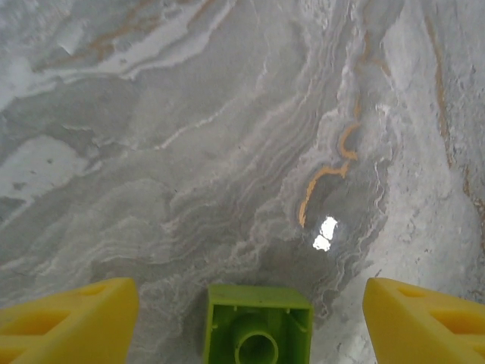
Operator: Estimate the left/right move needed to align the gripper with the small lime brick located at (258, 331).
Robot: 2 mm right
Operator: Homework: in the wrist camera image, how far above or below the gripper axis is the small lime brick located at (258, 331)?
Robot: 6 mm down
